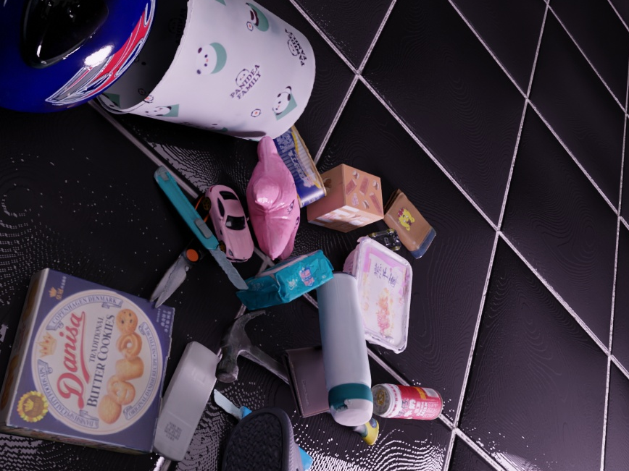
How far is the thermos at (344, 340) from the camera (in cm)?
97.9
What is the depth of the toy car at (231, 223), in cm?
95.7
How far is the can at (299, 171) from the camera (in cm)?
108.2
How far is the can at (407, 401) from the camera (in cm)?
111.1
